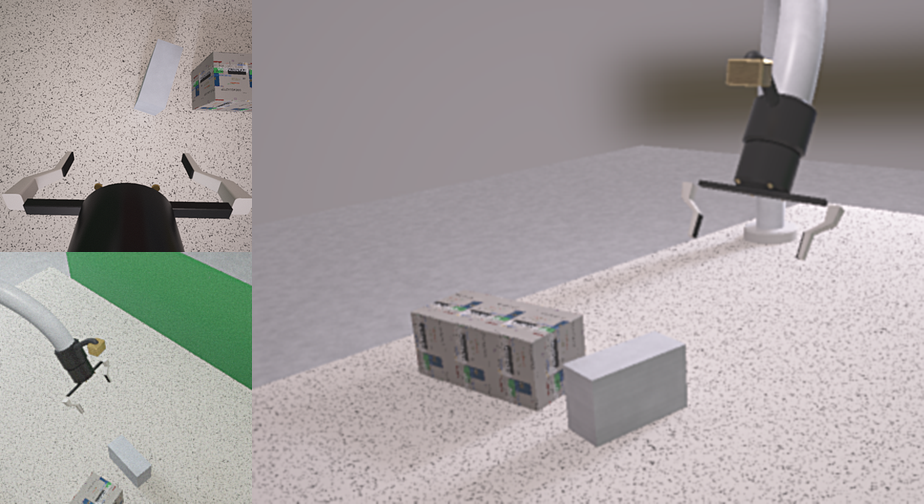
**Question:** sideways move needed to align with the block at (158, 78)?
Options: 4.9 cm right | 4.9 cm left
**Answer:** 4.9 cm right

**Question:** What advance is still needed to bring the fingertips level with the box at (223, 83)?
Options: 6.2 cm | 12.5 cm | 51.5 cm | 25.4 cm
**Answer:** 12.5 cm

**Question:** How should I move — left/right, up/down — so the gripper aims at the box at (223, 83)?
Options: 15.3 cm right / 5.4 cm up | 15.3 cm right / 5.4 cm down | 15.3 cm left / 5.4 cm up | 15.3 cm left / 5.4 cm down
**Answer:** 15.3 cm right / 5.4 cm up

